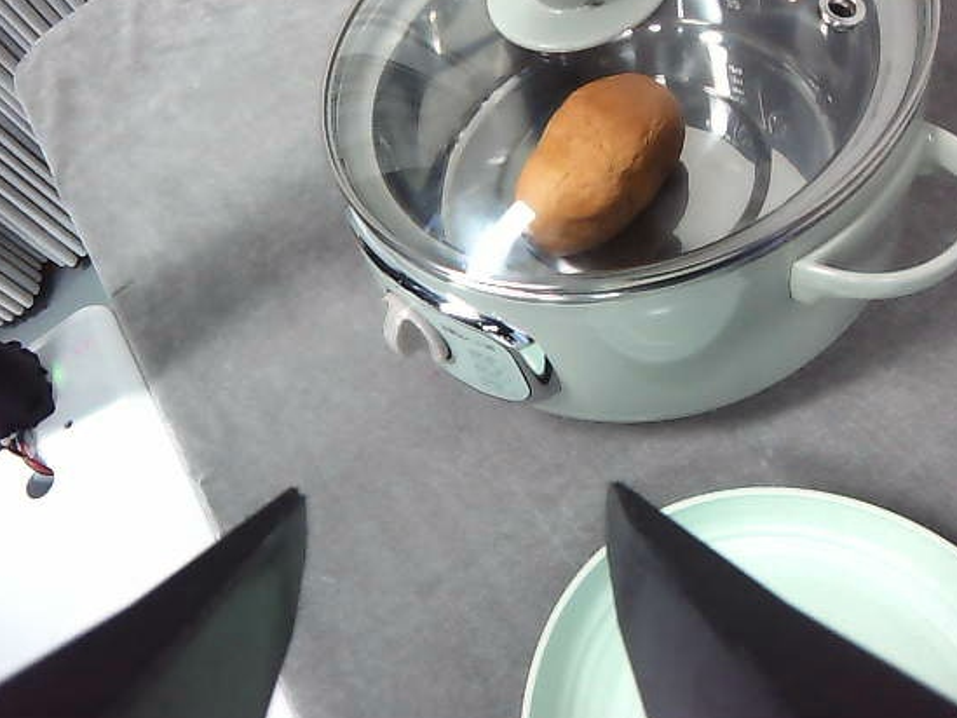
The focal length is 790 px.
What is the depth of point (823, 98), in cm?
34.1
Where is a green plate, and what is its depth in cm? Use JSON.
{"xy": [865, 593], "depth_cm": 31.5}
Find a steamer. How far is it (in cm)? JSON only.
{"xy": [647, 169], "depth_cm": 34.7}
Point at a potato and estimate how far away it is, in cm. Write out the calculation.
Position in the image: (598, 161)
Edge pixels: (541, 249), (653, 81)
Size in the image = √((653 − 541)² + (249 − 81)²) = 202 px
Physical size ≈ 8.9 cm
Depth = focal length × physical size ÷ size in the image = 790 × 8.9 ÷ 202 = 34.8 cm
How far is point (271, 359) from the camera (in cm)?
46.9
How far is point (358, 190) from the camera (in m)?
0.332
